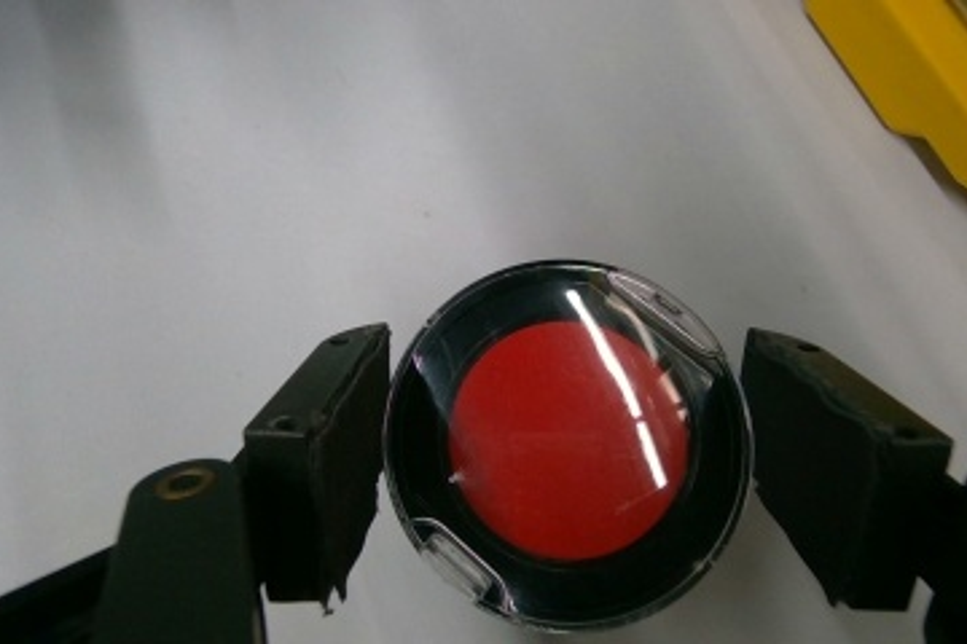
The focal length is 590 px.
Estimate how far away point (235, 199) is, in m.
0.166
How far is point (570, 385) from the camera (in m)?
0.082
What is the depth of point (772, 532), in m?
0.137
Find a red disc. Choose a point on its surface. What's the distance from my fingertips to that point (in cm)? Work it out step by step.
Where the fingertips would meet: at (552, 366), depth ≈ 11.2 cm
Red disc: at (568, 436), depth ≈ 8.0 cm
Forward = object depth - fingertip depth = 8.0 - 11.2 = -3.2 cm
Right of the fingertips ≈ 0.0 cm
Down from the fingertips ≈ 0.7 cm
Straight-line distance = √(forward² + right² + down²) = √((-3.2)² + 0.0² + 0.7²) = 3.3 cm
